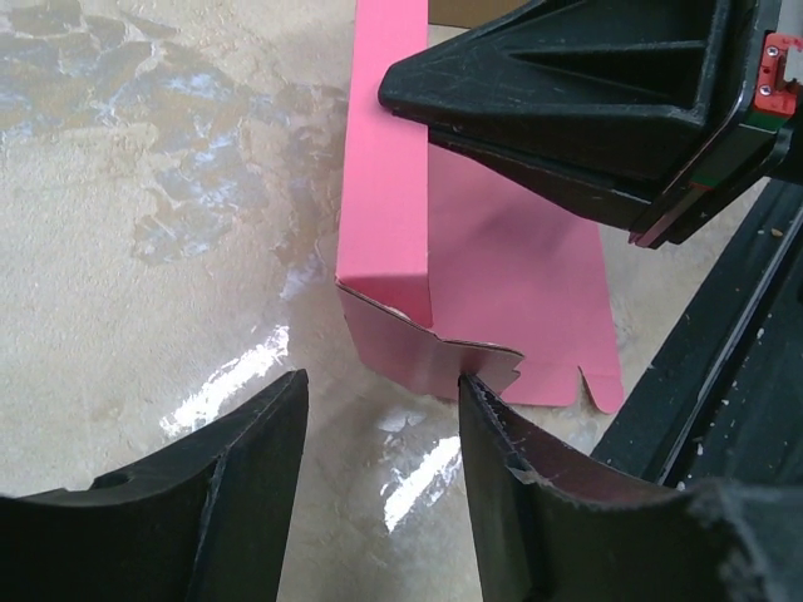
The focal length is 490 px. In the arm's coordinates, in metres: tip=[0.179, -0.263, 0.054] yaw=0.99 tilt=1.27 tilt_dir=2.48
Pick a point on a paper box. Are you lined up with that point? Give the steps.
Paper box: pixel (502, 289)
Going straight down, the gripper lands at: (354, 414)
Gap right in the picture ≈ 0.068 m
Gap up in the picture ≈ 0.062 m
Picture right, in the arm's axes = (cos(yaw), sin(yaw)) = (cos(0.99), sin(0.99)) = (0.549, 0.836)
Picture up, in the arm's axes = (-sin(yaw), cos(yaw)) = (-0.836, 0.549)
Move = gap right × picture right + gap up × picture up = 0.068 × (0.549, 0.836) + 0.062 × (-0.836, 0.549) = (-0.014, 0.091) m
New position = tip + move = (0.179, -0.263) + (-0.014, 0.091) = (0.165, -0.172) m
Length of the move = √((-0.014)² + 0.091²) = 0.092 m
Lined up (within 0.02 m)? 0.092 ≥ 0.02, so no
